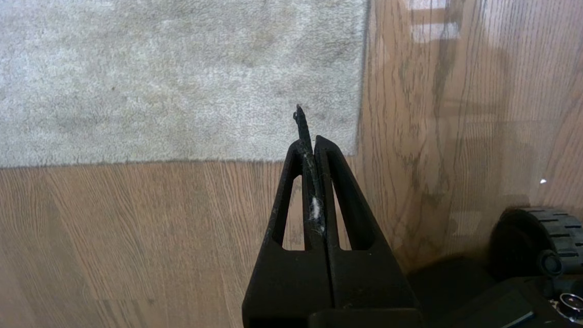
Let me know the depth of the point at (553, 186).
51.0 centimetres.

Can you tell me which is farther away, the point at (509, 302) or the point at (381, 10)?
The point at (381, 10).

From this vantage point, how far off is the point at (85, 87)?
44.8 centimetres.

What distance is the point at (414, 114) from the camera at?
46.8 centimetres.

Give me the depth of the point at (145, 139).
47.6 centimetres.

